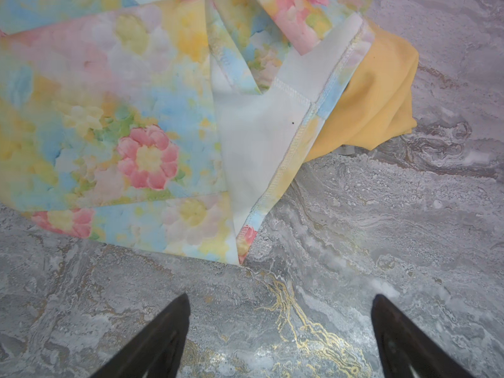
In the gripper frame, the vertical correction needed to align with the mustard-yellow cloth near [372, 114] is fifty-four millimetres up.
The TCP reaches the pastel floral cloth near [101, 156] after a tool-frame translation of one hundred thirty-eight millimetres to the left, thirty-three millimetres up and ninety-seven millimetres forward.
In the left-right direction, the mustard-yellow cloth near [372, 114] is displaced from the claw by eighty-eight millimetres to the right.
